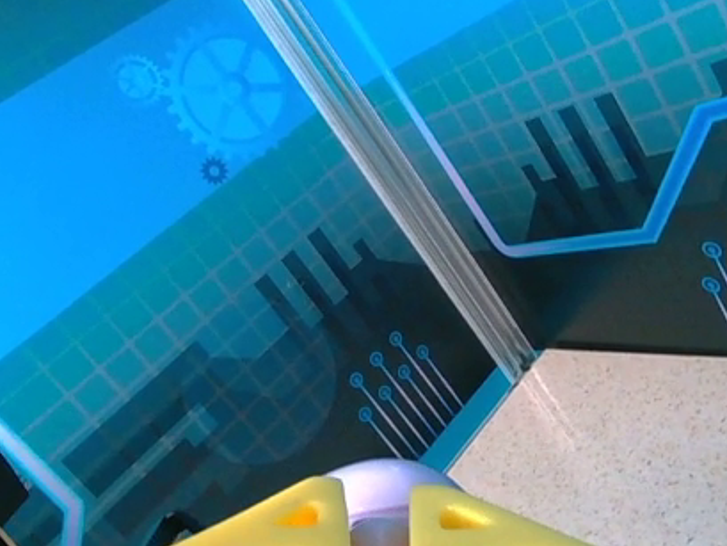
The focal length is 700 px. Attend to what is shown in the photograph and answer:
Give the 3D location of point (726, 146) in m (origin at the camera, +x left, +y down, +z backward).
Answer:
(-0.288, -0.100, -0.545)

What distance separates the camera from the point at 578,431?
725mm

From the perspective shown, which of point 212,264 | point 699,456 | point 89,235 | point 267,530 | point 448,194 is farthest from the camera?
point 448,194

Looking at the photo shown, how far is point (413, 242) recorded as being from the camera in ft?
2.904

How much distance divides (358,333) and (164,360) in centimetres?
23.3

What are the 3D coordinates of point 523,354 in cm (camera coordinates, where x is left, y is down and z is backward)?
(-21.4, 10.9, -93.2)

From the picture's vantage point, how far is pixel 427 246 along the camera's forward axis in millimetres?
884

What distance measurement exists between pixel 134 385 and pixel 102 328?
0.066 m

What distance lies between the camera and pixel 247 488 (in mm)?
765

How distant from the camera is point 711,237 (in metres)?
0.611

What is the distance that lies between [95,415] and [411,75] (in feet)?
1.572

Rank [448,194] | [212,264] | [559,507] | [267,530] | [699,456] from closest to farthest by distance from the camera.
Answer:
[267,530] → [699,456] → [559,507] → [212,264] → [448,194]

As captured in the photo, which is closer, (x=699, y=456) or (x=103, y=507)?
(x=699, y=456)

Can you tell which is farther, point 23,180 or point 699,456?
point 23,180

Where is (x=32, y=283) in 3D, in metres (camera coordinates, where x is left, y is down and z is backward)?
(0.318, 0.010, -0.670)

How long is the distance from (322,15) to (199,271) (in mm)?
322

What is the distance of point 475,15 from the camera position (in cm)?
63.7

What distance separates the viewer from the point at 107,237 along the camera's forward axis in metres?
0.707

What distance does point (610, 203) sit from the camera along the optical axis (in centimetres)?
67.0

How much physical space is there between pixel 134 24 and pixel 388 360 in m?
0.478

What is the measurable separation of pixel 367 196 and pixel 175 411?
338 millimetres

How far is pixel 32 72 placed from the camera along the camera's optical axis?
2.225 feet

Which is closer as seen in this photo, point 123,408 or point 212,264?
point 123,408
